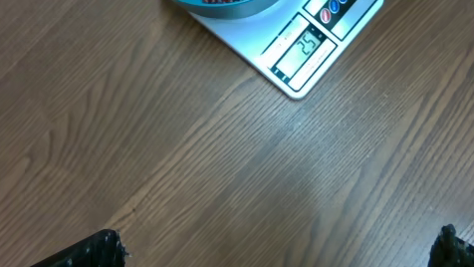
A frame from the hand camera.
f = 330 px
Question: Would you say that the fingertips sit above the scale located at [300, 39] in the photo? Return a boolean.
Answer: false

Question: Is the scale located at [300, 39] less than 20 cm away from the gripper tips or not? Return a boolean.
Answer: false

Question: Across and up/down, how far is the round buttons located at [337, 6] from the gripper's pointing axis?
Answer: 5.9 cm right, then 4.3 cm up

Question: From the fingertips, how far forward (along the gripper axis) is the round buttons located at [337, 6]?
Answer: about 29.9 cm

